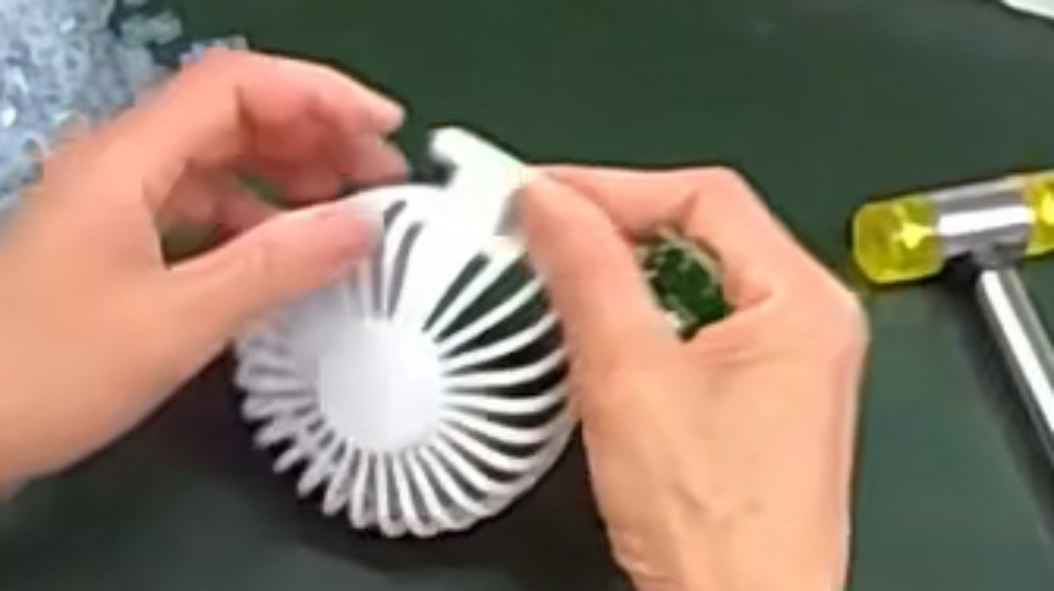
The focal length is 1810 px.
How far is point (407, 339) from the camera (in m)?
0.45
